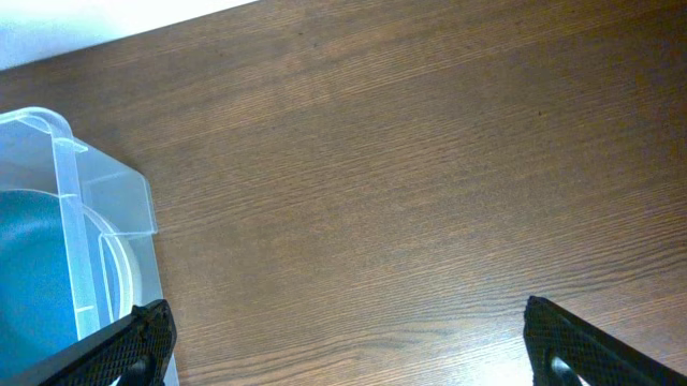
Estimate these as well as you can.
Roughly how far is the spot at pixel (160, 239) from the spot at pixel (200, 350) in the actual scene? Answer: 12.3 cm
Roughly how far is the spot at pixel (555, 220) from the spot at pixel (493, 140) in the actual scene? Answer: 10.4 cm
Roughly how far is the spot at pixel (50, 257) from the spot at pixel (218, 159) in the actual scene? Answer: 19.1 cm
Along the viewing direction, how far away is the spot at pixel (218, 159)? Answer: 38.6 cm
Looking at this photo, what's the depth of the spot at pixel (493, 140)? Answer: 37.6 cm
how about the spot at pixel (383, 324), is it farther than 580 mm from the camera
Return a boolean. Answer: false
